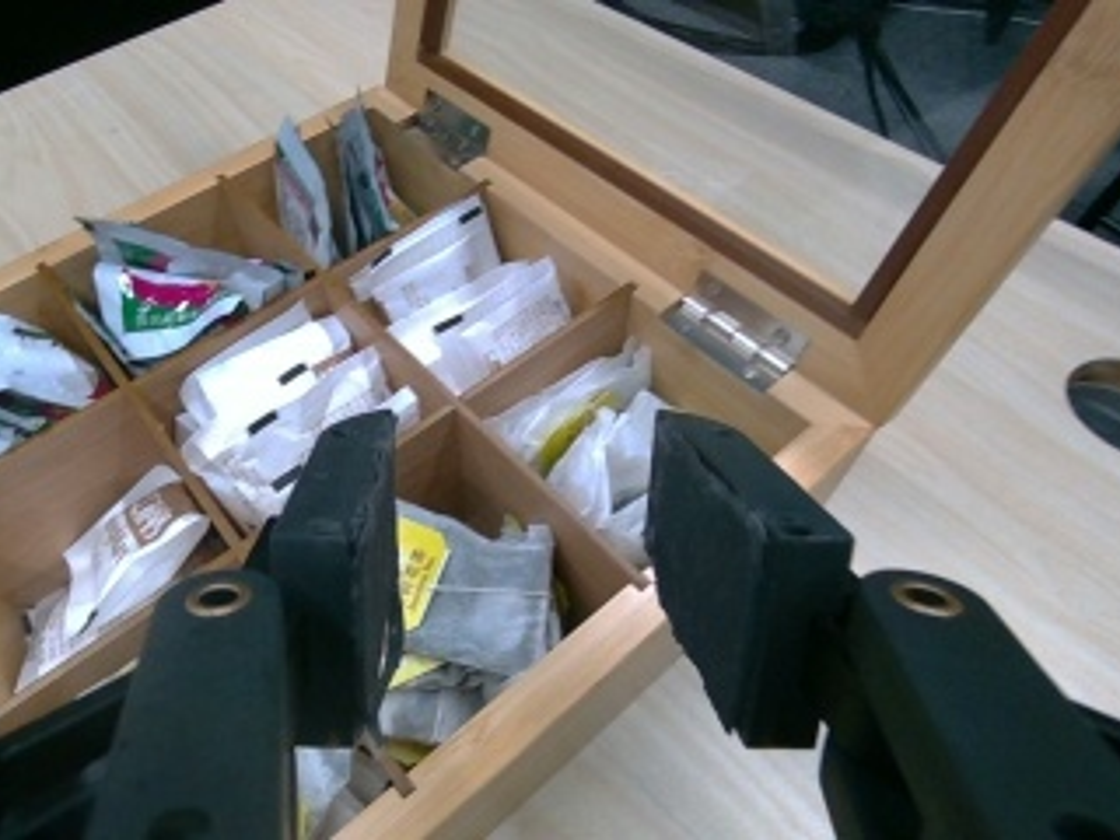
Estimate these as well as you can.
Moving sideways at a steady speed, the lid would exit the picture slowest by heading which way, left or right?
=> left
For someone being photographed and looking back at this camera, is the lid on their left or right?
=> left
